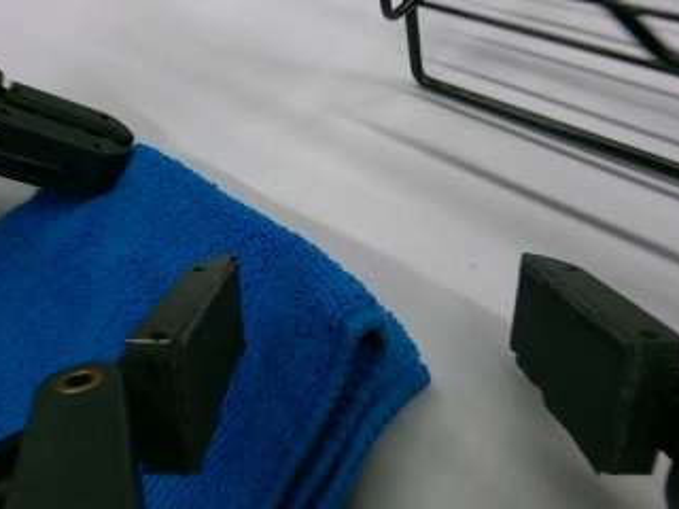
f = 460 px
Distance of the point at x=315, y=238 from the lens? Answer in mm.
approximately 146 mm

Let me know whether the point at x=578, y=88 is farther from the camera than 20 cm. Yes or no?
no

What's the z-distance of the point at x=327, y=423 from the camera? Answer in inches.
approximately 3.2 in

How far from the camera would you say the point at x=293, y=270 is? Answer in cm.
approximately 9.6 cm

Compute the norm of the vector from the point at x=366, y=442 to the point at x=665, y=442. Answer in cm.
approximately 4.6 cm

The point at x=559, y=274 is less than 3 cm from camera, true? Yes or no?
no

